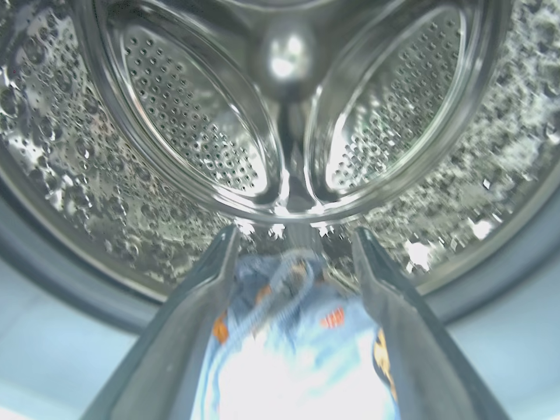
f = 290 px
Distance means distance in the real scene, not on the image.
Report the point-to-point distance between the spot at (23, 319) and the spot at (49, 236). 5.0 centimeters
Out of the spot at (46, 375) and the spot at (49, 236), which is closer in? the spot at (46, 375)
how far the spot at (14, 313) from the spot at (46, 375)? 3.6 centimeters
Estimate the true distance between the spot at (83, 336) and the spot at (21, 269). 5.1 centimeters
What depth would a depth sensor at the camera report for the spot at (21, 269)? 16.7 centimeters
